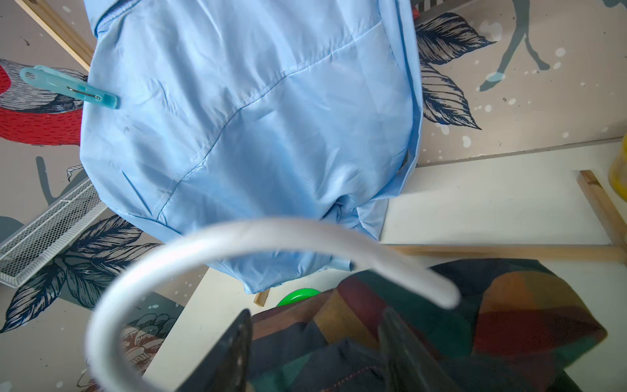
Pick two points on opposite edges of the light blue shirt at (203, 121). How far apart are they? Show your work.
Actual span ~ 39.2 cm
Edge pixels: (82, 121), (421, 121)
Span in the image = 421 - 82 = 339 px
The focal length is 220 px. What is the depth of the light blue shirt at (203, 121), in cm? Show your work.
Depth = focal length * actual span / span in the image = 220 * 39.2 / 339 = 25.4 cm
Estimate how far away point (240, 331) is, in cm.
7.5
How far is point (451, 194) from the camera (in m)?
0.470
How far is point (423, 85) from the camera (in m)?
0.483
